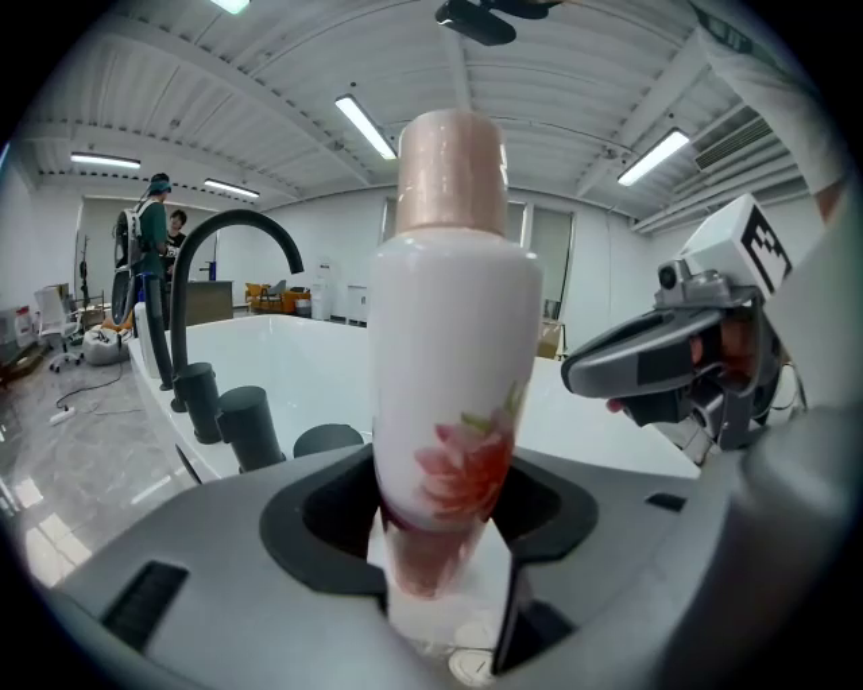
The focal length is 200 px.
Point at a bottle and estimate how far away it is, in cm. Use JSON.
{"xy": [456, 293], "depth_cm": 4.6}
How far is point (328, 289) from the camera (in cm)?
410.6
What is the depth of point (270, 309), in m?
3.83
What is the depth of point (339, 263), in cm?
400.9
